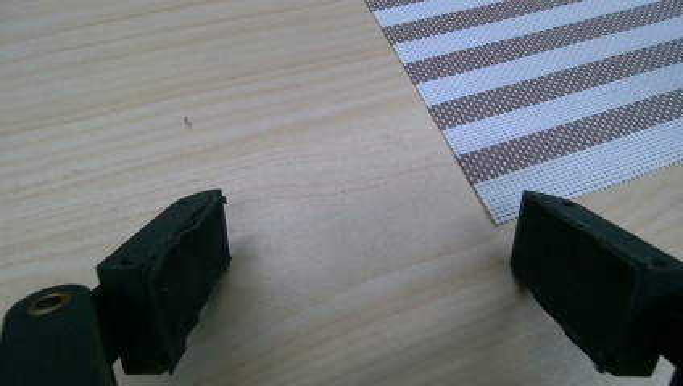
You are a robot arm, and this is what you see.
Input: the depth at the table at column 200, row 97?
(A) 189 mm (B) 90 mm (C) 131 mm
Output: C
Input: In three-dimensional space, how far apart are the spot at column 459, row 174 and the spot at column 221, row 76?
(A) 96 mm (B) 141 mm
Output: A
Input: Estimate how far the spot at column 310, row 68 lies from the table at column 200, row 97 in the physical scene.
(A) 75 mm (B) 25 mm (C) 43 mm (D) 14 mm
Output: C
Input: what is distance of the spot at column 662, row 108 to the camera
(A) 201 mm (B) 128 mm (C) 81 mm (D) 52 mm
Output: B
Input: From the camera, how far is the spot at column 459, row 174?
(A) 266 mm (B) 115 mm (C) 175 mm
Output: B
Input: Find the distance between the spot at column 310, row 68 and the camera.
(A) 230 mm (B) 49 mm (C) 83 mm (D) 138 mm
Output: D
